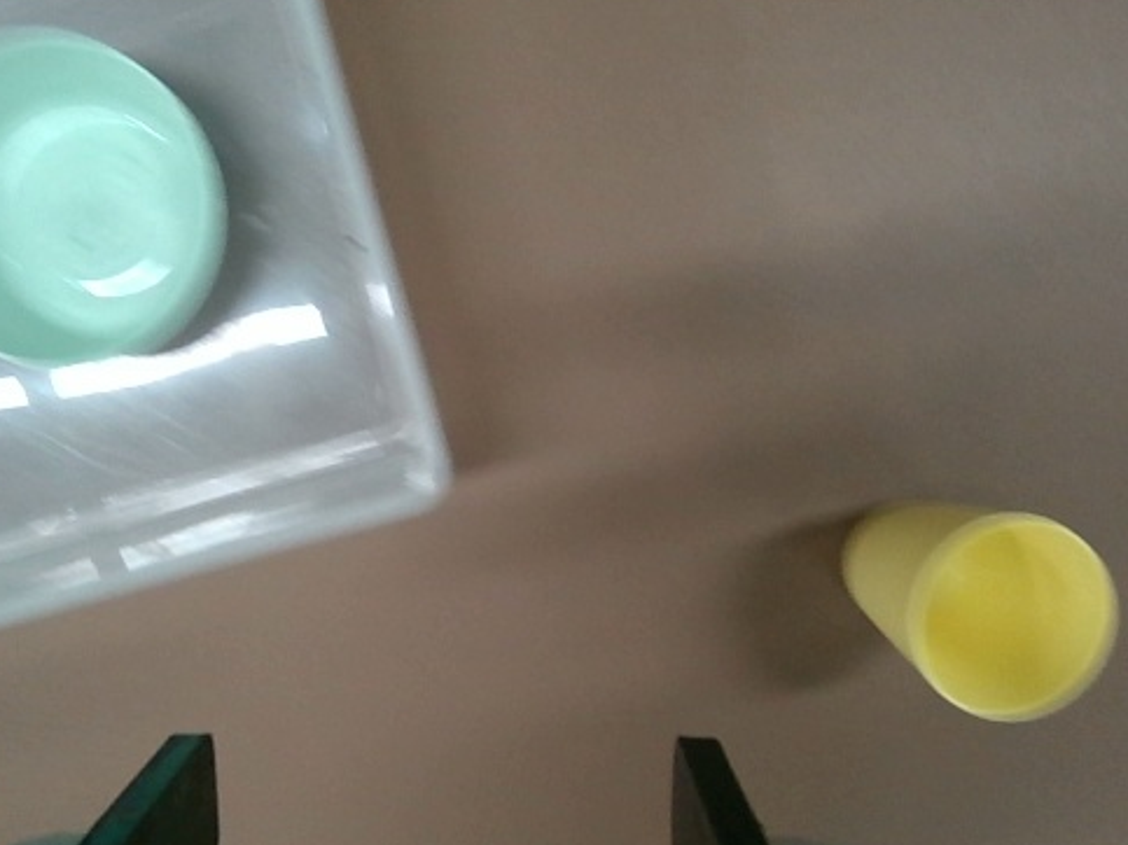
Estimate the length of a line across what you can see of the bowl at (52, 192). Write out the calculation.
True span ≈ 13.1 cm
Opposite edges: (20, 28), (77, 362)
Span in the image = √((77 − 20)² + (362 − 28)²) = 339 px
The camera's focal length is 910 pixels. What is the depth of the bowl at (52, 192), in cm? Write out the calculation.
Distance from the camera = focal length × true span ÷ span in the image = 910 × 13.1 ÷ 339 = 35.2 cm
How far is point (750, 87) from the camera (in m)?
0.374
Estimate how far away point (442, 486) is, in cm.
39.0
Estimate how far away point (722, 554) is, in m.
0.403
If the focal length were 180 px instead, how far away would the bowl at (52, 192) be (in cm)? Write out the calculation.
Distance from the camera = focal length × true span ÷ span in the image = 180 × 13.1 ÷ 339 = 7.0 cm
